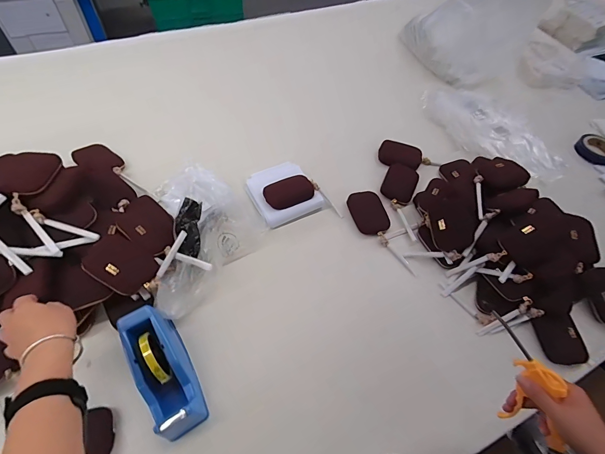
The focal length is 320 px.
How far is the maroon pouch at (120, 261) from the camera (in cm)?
59.4
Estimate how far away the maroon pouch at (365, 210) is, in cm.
78.8
